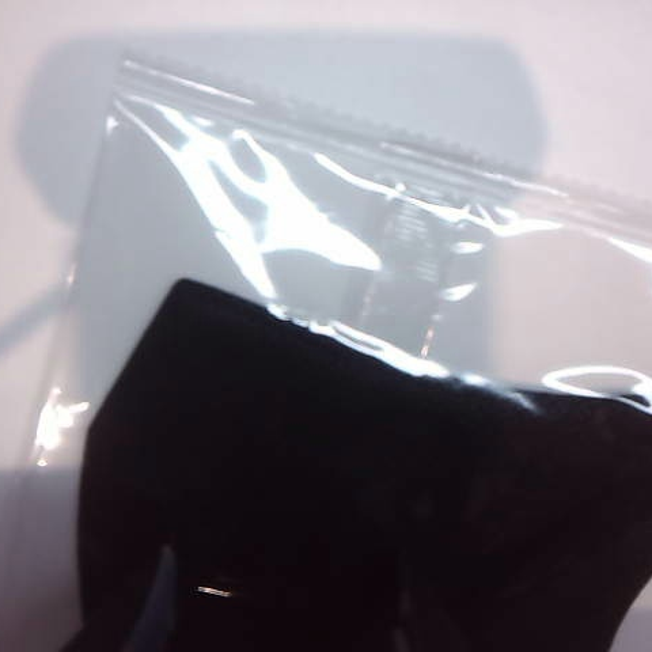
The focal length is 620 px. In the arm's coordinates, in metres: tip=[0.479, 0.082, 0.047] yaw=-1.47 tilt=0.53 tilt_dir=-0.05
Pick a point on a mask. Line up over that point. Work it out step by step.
Mask: at (398, 501)
Where the gripper would land: (280, 556)
Gap right in the picture ~ 0.019 m
Gap up in the picture ~ 0.008 m
Picture right, in the arm's axes = (cos(yaw), sin(yaw)) = (cos(-1.47), sin(-1.47)) = (0.101, -0.995)
Picture up, in the arm's axes = (-sin(yaw), cos(yaw)) = (0.995, 0.101)
Move = gap right * picture right + gap up * picture up = 0.019 * (0.101, -0.995) + 0.008 * (0.995, 0.101) = (0.010, -0.018) m
New position = tip + move = (0.479, 0.082) + (0.010, -0.018) = (0.489, 0.064) m
Length of the move = sqrt(0.010**2 + (-0.018)**2) = 0.021 m
Lined up to begin with (within 0.02 m)? 0.021 >= 0.02, so no
